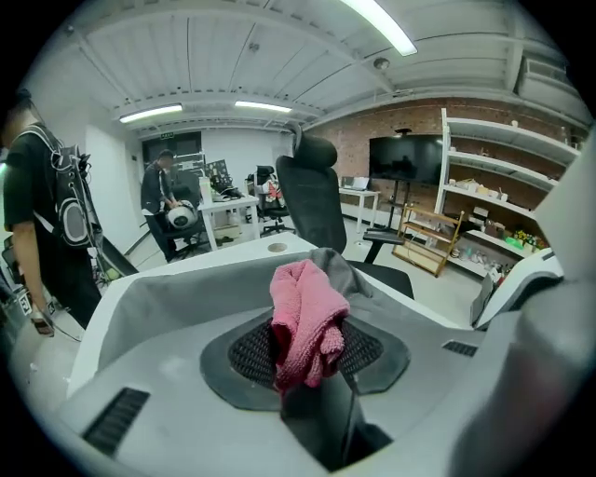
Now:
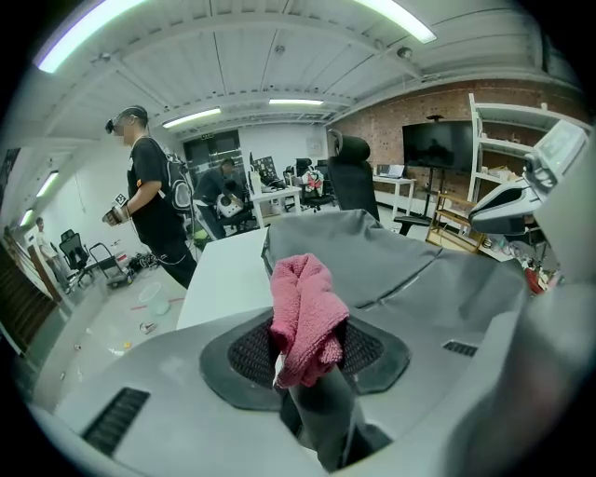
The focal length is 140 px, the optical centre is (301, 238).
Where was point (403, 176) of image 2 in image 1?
[368, 188]
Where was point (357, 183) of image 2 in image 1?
[321, 193]
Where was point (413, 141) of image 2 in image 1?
[377, 154]
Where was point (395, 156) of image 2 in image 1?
[360, 168]
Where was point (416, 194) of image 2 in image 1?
[380, 206]
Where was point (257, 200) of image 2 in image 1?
[207, 211]
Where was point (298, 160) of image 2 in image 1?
[259, 167]
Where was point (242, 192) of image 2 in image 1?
[196, 200]
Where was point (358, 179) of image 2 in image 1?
[322, 189]
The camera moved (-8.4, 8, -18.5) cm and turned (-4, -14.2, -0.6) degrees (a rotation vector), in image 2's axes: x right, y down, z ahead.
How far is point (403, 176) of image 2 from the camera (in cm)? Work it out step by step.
Same point in image 1: (368, 188)
Lens distortion: too large to triangulate
Depth by eye ≈ 232.3 cm
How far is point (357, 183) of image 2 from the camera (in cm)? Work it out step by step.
Same point in image 1: (321, 193)
Lens distortion: small
With the camera's turn undone = (321, 193) rotated by (4, 14.2, 0.6) degrees = (360, 179)
Disparity in y = 179 - 183 = -4 px, too small to triangulate
Depth by eye ≈ 71.7 cm
